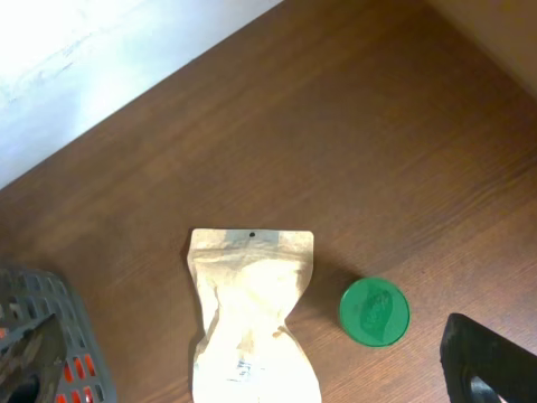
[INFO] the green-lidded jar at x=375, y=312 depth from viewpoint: 347 millimeters.
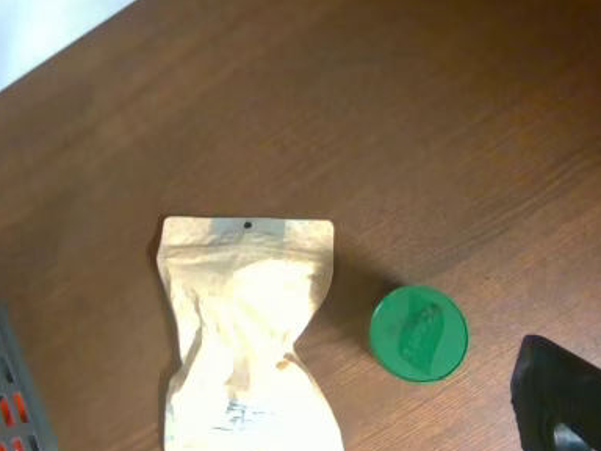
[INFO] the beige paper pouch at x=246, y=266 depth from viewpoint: 430 millimeters.
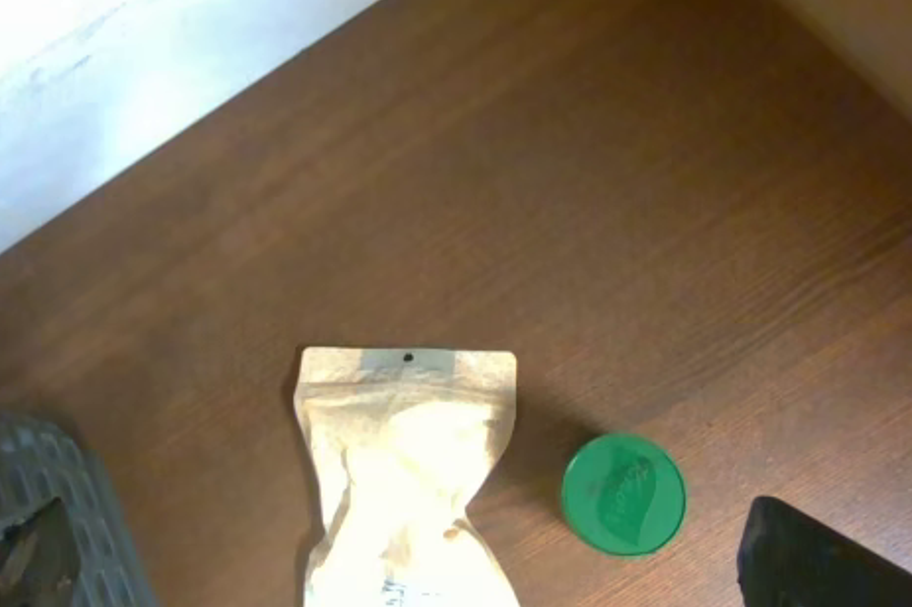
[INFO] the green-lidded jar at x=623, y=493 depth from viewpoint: 347 millimeters.
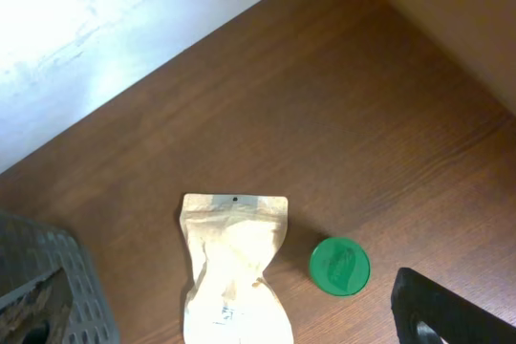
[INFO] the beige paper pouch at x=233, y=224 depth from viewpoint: 431 millimeters.
